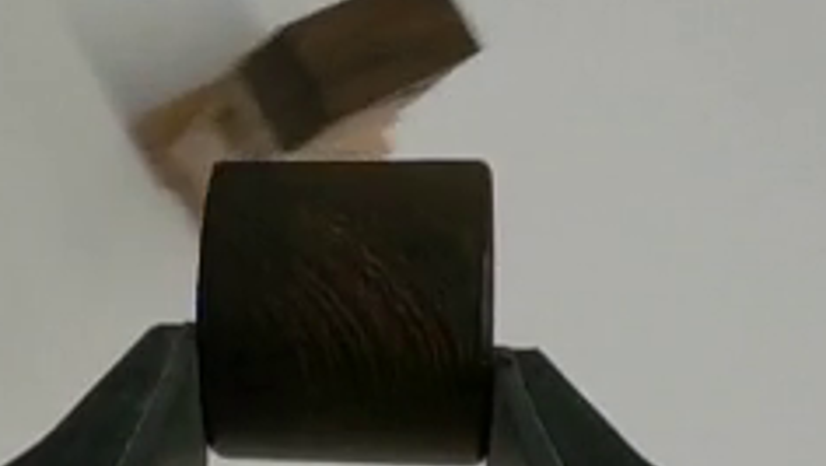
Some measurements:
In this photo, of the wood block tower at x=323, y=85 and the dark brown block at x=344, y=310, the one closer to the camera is the dark brown block.
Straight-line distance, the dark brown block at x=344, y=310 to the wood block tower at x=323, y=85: 9 inches.
